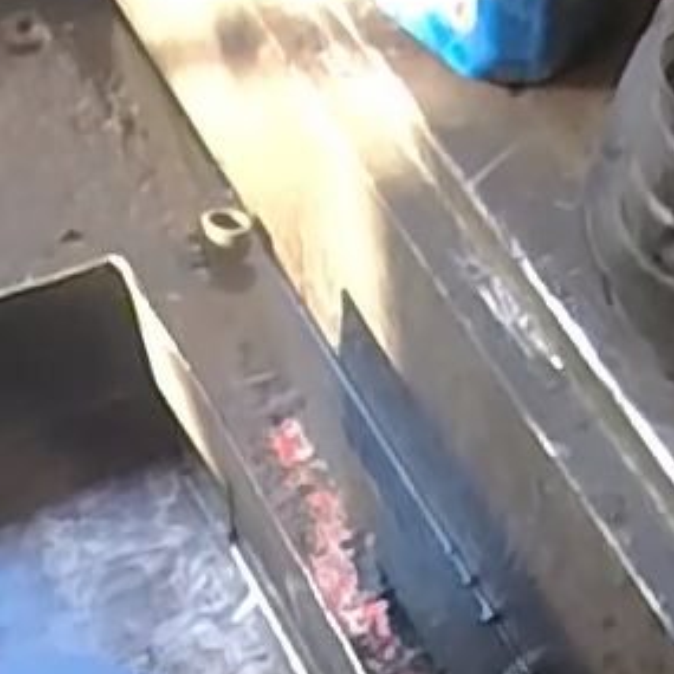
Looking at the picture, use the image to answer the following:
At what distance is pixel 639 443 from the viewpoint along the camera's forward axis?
1.938ft

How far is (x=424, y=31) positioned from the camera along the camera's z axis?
691 millimetres

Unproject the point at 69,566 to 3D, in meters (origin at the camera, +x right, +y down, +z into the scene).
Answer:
(-0.142, 0.123, 0.763)

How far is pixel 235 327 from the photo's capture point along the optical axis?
0.877m

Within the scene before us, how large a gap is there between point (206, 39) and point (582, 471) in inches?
15.92

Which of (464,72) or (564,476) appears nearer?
(564,476)

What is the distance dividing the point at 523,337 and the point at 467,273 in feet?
0.157

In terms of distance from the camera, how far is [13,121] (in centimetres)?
96.9

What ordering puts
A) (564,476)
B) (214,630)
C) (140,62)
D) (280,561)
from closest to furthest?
1. (564,476)
2. (280,561)
3. (214,630)
4. (140,62)

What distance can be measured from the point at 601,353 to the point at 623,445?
41mm

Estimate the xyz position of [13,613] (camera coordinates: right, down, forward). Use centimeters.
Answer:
(-17.0, 14.6, 75.1)

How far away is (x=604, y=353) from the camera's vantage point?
0.594 m

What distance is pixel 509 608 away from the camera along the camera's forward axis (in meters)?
0.730

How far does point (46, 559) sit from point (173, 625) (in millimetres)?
80

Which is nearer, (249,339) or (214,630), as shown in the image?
(214,630)

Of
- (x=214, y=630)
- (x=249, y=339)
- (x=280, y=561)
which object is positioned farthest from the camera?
(x=249, y=339)

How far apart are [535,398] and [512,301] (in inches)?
1.99

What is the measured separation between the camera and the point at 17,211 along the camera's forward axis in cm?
93.1

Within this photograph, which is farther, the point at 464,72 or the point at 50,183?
the point at 50,183

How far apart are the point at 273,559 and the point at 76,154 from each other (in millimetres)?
390

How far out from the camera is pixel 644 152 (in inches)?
20.33

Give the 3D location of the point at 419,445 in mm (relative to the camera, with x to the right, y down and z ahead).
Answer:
(45, 59, 767)

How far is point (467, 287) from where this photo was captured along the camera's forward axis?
66.2 centimetres
